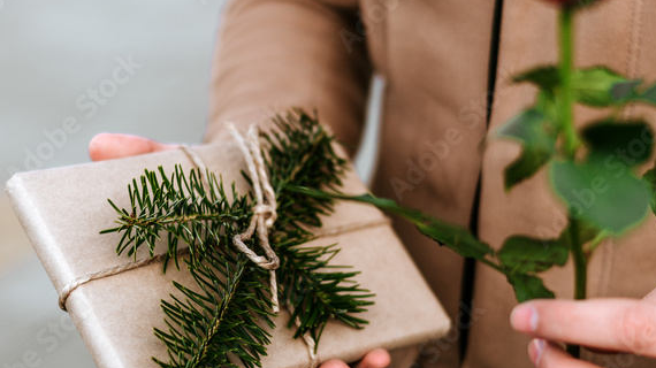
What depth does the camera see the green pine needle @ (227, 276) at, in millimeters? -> 788 mm
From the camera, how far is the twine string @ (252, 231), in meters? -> 0.794 m
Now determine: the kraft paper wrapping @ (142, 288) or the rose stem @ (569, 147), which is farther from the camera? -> the kraft paper wrapping
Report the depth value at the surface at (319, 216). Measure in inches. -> 34.0 in
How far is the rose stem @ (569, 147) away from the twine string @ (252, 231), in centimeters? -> 24.2 cm
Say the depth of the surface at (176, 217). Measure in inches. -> 30.6 in
